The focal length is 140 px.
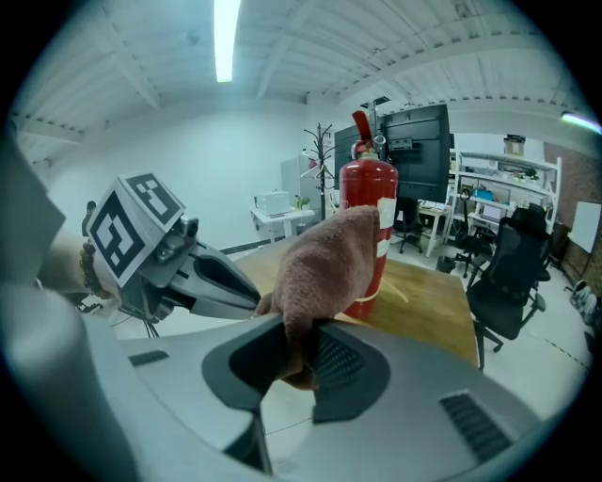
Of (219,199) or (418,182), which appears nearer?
(418,182)

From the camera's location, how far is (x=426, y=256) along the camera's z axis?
1810 millimetres

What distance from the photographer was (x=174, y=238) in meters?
0.130

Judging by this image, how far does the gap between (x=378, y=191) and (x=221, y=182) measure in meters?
2.443

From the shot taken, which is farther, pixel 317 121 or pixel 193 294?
pixel 317 121

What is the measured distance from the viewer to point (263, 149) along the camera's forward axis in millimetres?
2132

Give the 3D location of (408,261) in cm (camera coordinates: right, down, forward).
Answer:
(162.8, 32.9, 180.4)

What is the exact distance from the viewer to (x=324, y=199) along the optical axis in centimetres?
157.5

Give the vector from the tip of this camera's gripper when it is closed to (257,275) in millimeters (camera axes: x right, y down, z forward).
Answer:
(-177, 105, 491)

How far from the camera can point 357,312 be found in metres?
0.348

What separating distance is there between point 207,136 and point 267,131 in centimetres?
98.8

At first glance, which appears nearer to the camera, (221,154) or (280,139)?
(221,154)

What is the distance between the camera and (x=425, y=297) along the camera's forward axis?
1.226ft

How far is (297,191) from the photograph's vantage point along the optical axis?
2.073 meters

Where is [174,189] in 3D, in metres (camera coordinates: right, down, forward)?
(-1.995, -0.791, 1.775)

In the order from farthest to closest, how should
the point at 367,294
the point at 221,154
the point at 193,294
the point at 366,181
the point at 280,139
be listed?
the point at 280,139 > the point at 221,154 > the point at 367,294 > the point at 366,181 > the point at 193,294

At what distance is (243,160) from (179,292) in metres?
2.507

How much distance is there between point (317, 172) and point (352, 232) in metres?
1.648

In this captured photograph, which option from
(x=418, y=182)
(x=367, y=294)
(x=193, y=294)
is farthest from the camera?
(x=418, y=182)

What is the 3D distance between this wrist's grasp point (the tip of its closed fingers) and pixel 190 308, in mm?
102

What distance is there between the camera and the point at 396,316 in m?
0.336

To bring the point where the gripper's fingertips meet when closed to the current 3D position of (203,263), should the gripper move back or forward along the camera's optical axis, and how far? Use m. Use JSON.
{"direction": "forward", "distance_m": 0.052}

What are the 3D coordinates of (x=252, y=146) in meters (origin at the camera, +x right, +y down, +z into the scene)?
(-0.772, -1.533, 2.048)

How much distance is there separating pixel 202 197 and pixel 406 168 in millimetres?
2644

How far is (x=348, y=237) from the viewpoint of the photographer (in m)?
0.093

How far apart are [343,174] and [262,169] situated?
2.344 meters

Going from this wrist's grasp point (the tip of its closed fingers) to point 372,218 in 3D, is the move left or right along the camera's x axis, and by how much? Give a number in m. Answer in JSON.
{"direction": "right", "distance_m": 0.059}
